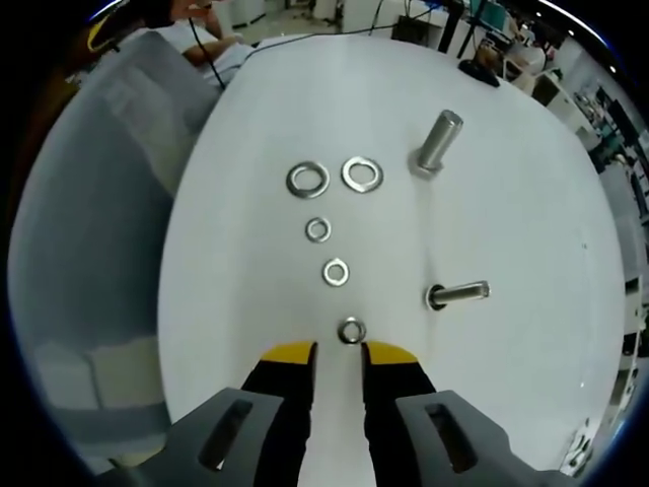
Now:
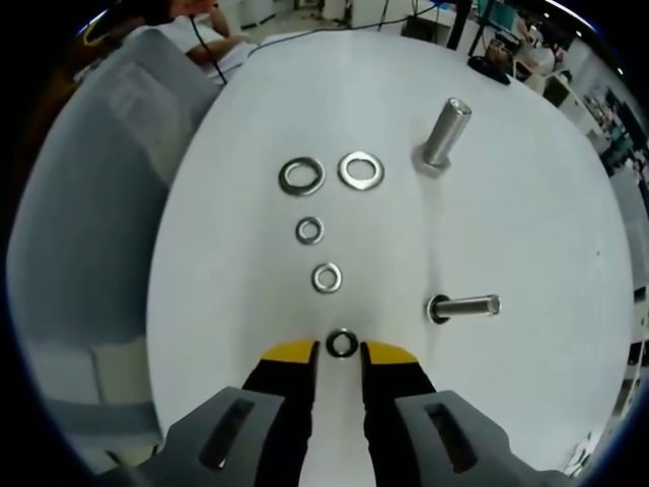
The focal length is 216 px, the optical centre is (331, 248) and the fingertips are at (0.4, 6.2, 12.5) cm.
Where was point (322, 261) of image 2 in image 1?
[331, 257]
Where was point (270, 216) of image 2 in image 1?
[278, 218]
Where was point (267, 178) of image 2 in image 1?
[273, 182]
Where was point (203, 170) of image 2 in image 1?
[209, 174]
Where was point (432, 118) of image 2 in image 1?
[426, 127]
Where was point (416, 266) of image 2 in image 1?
[414, 260]
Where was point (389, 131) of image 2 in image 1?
[386, 137]
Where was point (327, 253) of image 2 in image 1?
[334, 249]
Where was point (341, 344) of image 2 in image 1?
[351, 331]
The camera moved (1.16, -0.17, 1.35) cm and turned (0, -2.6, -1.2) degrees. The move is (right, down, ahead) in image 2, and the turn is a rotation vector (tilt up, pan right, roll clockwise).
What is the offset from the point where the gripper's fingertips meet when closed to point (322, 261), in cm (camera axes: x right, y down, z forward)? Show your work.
In image 1: (331, 257)
Lens distortion: small
With the camera's turn undone = (331, 257) rotated by (0, 2.6, 1.2) degrees = (341, 257)
Shift in x = 341 − 322 = 19 px
Pixels from centre = 341 − 331 = 10 px
Depth = (focal length × move right − pixels from centre × move ahead) ÷ shift = (216 × 1.16 − 10 × 1.35) ÷ 19 = (250.56 − 13.5) ÷ 19 = 237.06 ÷ 19 = 12.5 cm
Right of the camera = (x − centre x) × depth ÷ focal length = (322 − 331) × 12.5 ÷ 216 = -0.5 cm
Down from the camera = (y − centre y) × depth ÷ focal length = (261 − 248) × 12.5 ÷ 216 = 0.8 cm
Offset = (right, down, depth) − fingertips = (-0.5, 0.8, 12.5) − (0.4, 6.2, 12.5) = (-0.9, -5.4, 0.0) cm
Between the fingers? no
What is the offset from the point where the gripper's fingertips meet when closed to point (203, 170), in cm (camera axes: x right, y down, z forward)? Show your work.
In image 1: (209, 174)
Lens distortion: too large to triangulate
Depth ≈ 15.9 cm
Right of the camera ≈ -11.5 cm
Down from the camera ≈ -6.9 cm
Offset = (right, down, depth) − fingertips = (-11.5, -6.9, 15.9) − (0.4, 6.2, 12.5) = (-11.9, -13.1, 3.4) cm
Between the fingers? no
